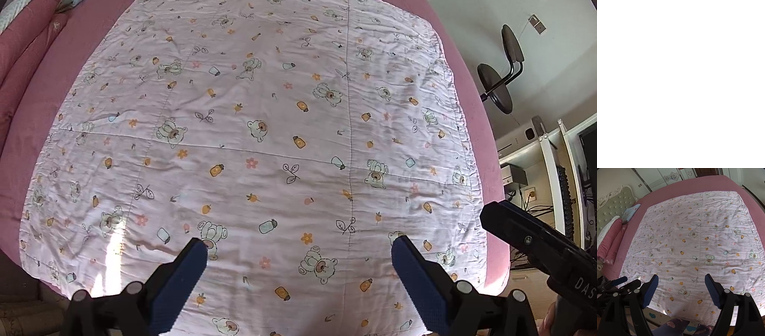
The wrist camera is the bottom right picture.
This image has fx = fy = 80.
(1) How far back from the lens is pixel x=687, y=245 in centimeters? Return JSON.
Solution: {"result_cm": 43.0}
(2) How far back from the lens is pixel x=679, y=320 in centimeters? Return JSON.
Solution: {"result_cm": 38.9}
(3) How far back from the lens is pixel x=739, y=246 in centimeters? Return JSON.
Solution: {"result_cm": 30.5}
(4) How far back from the lens is pixel x=705, y=288 in centimeters? Return JSON.
Solution: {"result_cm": 30.0}
(5) How far back from the lens is pixel x=670, y=287 in centimeters? Return JSON.
Solution: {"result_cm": 36.1}
(6) How far back from the lens is pixel x=690, y=239 in centimeters? Return JSON.
Solution: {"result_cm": 43.5}
(7) Give the 3D distance separating pixel x=670, y=287 and pixel x=679, y=320. I need it in centimeters. Return JSON.
Solution: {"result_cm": 30.0}
